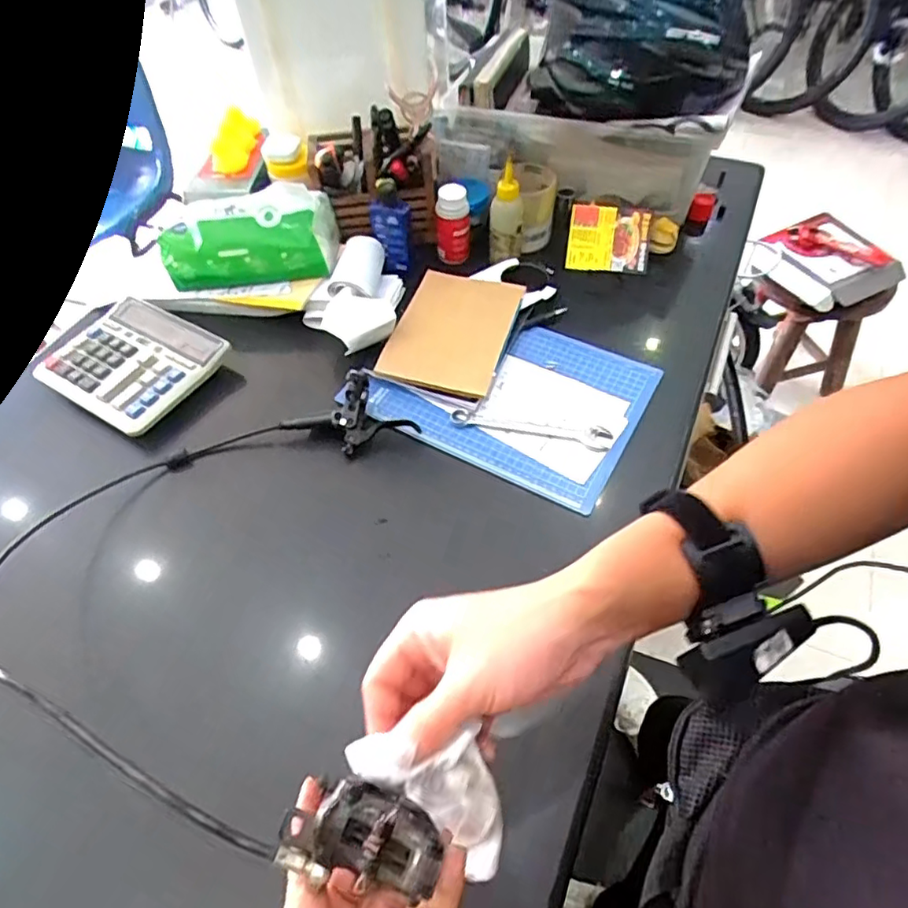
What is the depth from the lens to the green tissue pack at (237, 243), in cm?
76.1
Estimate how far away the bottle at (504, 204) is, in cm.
76.7
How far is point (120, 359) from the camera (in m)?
0.69
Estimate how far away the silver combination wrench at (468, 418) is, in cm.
65.2
